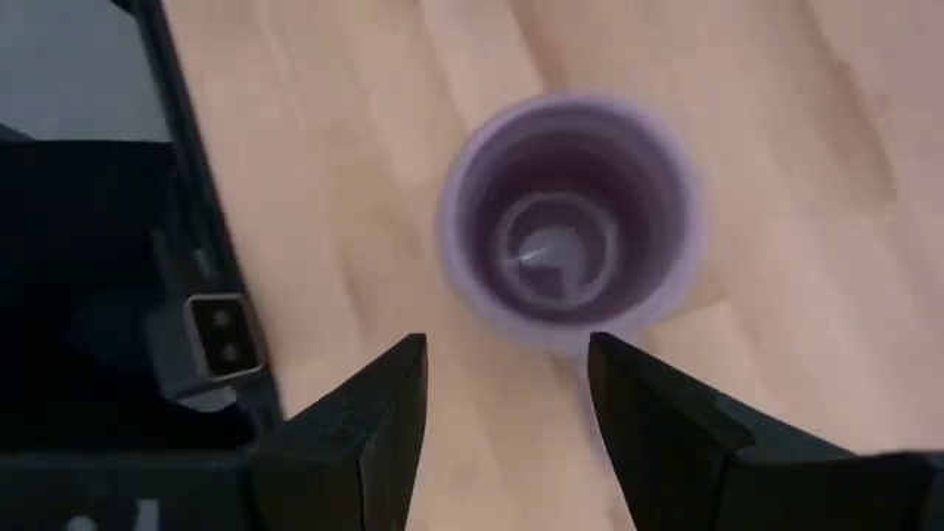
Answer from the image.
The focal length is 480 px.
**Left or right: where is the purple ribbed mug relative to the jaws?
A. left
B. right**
B

